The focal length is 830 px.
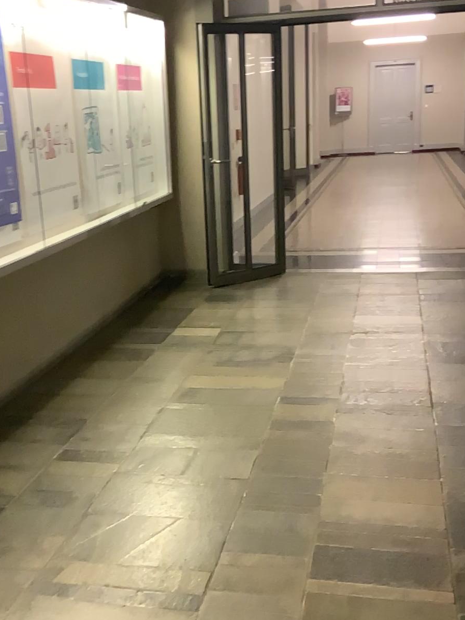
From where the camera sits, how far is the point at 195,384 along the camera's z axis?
4.57 metres

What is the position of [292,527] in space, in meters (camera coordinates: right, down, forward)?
(0.22, 0.79, 2.99)

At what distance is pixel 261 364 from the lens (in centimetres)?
488

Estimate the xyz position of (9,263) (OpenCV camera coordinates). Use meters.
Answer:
(-1.13, -0.23, 4.11)

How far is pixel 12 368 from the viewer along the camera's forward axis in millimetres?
4502

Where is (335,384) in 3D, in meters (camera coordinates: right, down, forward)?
(0.56, 0.40, 4.52)

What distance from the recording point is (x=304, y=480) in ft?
11.1

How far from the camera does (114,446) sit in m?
3.78

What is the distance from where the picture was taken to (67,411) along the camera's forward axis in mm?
4265

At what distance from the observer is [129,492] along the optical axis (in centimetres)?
331

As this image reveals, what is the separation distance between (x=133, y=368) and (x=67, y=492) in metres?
1.61

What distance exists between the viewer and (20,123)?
14.7 ft

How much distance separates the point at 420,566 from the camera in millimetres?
2727
